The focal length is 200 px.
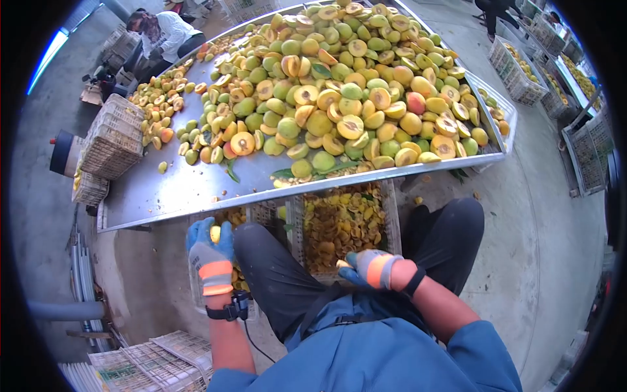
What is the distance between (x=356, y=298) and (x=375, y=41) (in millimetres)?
791

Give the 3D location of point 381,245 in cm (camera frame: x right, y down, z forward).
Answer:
(25.9, 17.2, 74.8)

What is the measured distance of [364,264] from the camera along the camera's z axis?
1.279 ft

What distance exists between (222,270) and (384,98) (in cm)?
56.2

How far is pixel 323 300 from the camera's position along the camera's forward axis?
1.595 feet

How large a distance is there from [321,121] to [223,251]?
1.271 ft

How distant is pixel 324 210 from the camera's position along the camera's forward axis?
813 millimetres

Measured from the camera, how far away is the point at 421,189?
86.2 cm

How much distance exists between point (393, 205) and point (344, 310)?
360 millimetres

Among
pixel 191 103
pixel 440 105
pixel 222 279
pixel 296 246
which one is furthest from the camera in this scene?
pixel 191 103

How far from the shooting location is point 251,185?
0.585 m

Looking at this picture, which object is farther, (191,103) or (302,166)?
(191,103)

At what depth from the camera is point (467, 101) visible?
18.18 inches

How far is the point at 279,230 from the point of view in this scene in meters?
0.932

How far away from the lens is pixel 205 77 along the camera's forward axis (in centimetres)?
83.1

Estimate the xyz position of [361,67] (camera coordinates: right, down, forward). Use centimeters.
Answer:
(15.4, -44.8, 55.2)

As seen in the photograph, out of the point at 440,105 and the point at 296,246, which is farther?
the point at 296,246

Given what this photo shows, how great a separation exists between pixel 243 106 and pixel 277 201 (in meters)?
0.518

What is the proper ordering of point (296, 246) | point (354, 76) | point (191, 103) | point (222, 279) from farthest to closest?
1. point (191, 103)
2. point (296, 246)
3. point (354, 76)
4. point (222, 279)

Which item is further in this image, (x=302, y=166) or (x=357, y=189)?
(x=357, y=189)

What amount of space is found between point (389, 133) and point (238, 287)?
3.173 ft

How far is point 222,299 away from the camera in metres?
0.323

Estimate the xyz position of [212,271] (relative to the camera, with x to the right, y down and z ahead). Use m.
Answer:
(-0.207, 0.140, 0.345)
